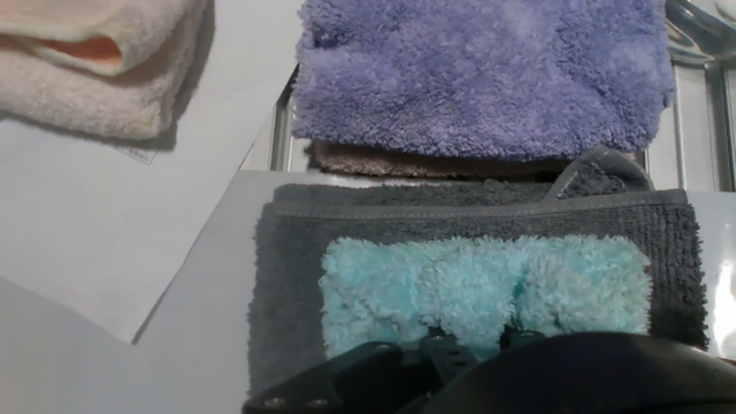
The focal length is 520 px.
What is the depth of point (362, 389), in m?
0.119
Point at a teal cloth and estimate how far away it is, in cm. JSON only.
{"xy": [566, 285], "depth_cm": 15.1}
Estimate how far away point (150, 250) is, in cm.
28.1
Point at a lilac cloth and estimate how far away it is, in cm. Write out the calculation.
Position in the image: (497, 79)
Edges: (297, 80), (673, 80)
Size in pixels = 673 - 297 = 376 px
Actual size ≈ 16.8 cm
Depth = focal length * actual size / size in pixels = 520 * 16.8 / 376 = 23.2 cm
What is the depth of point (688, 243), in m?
0.220
